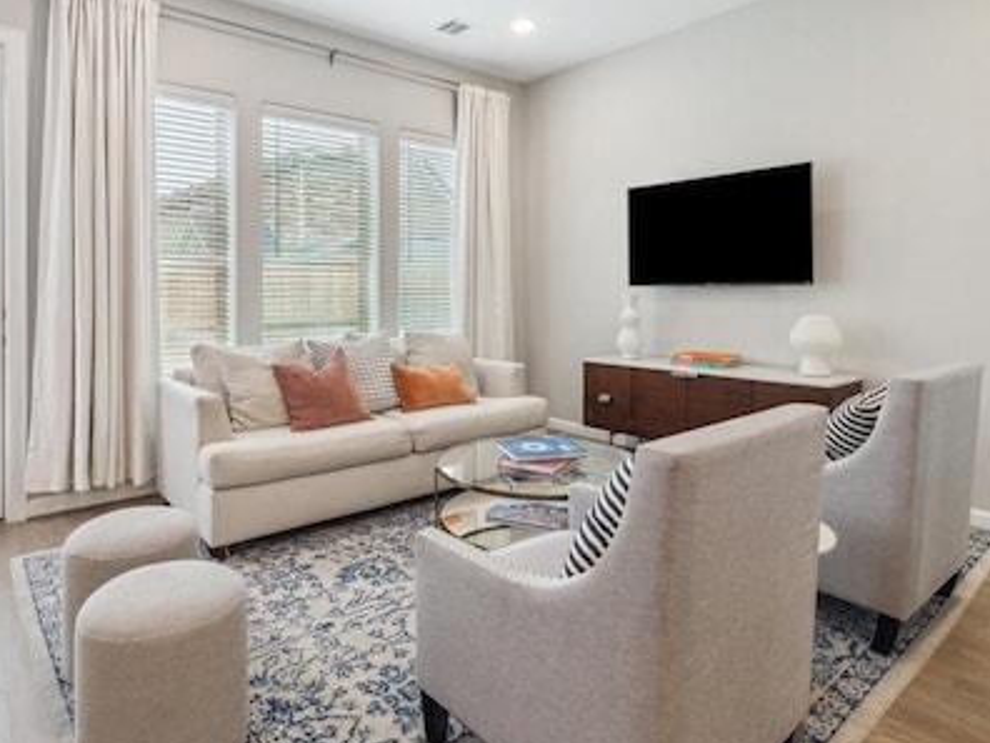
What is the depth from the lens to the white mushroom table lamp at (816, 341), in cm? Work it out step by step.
Edge pixels: (816, 314), (816, 377)
True span parallel to the image plane: about 33.6 cm
Span in pixels = 377 - 314 = 63 px
Focal length: about 620 px
Distance from the camera = focal length * true span / span in pixels = 620 * 33.6 / 63 = 330.7 cm
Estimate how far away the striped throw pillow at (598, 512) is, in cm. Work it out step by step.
Edge pixels: (634, 453), (569, 577)
True span parallel to the image plane: about 26.3 cm
Span in pixels = sqrt((634 - 569)^2 + (577 - 453)^2) = 140 px
Distance from the camera = focal length * true span / span in pixels = 620 * 26.3 / 140 = 116.5 cm
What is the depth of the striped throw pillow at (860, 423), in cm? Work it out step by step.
Edge pixels: (870, 388), (833, 461)
True span parallel to the image plane: about 27.3 cm
Span in pixels = sqrt((870 - 833)^2 + (461 - 388)^2) = 82 px
Distance from the camera = focal length * true span / span in pixels = 620 * 27.3 / 82 = 206.4 cm
